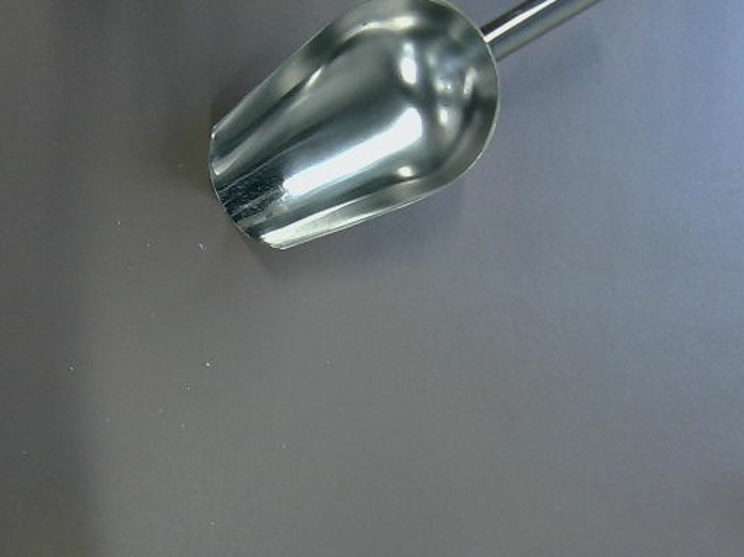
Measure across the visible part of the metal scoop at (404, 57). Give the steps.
Real size ≈ 9.2 cm
Edge pixels: (358, 4), (484, 150)
Size in pixels = √((484 − 358)² + (150 − 4)²) = 193 px
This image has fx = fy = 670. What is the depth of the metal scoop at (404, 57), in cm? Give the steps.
Depth = focal length × real size / size in pixels = 670 × 9.2 / 193 = 31.9 cm
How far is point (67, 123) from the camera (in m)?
0.34
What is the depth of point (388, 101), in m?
0.34
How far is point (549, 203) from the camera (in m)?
0.38
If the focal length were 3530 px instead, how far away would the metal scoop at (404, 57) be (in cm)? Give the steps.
Depth = focal length × real size / size in pixels = 3530 × 9.2 / 193 = 168.3 cm
